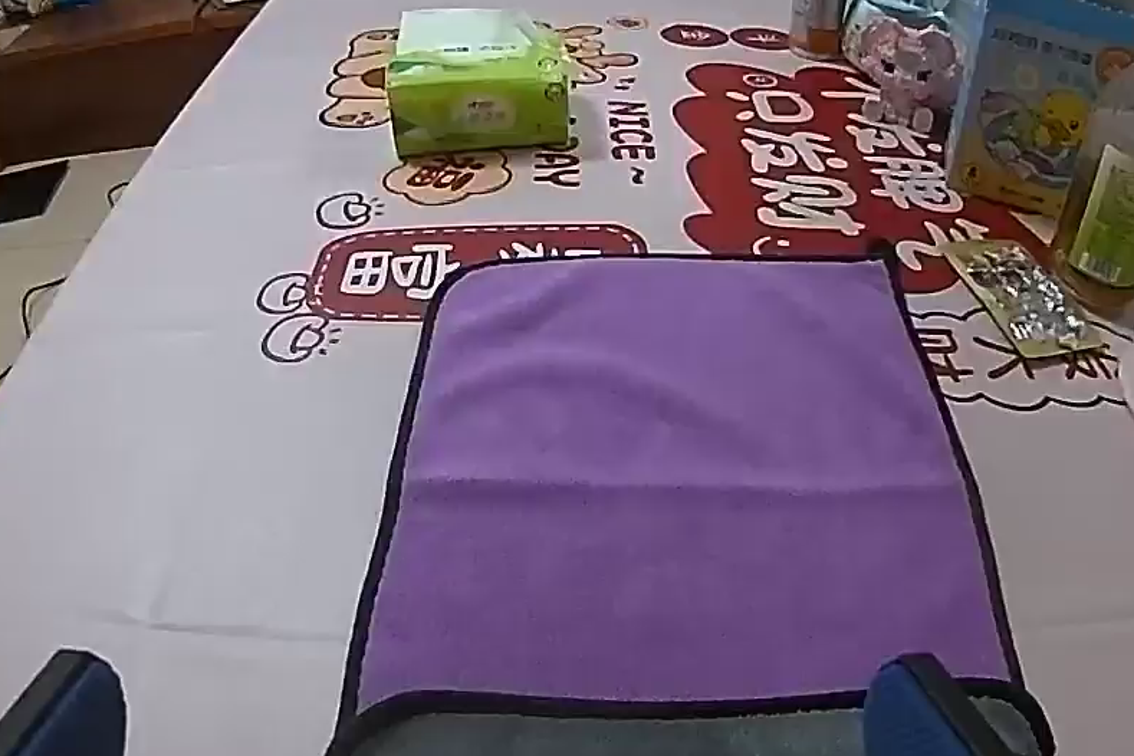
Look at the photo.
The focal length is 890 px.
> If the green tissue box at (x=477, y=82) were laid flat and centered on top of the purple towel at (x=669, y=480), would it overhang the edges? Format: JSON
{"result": "no"}
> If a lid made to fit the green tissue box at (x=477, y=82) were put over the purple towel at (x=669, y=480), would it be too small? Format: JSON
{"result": "yes"}
